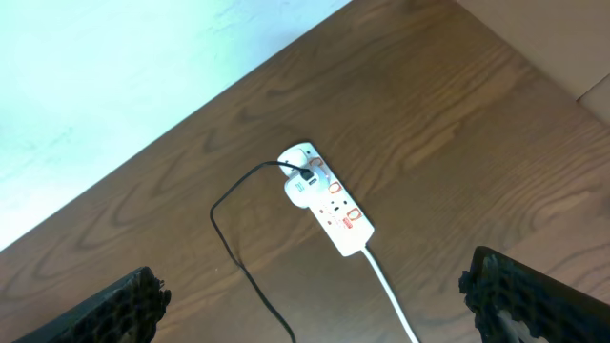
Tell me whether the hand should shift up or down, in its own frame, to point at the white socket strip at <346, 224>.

down

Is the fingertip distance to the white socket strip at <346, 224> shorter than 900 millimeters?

yep

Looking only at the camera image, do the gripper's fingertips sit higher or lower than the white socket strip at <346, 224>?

lower

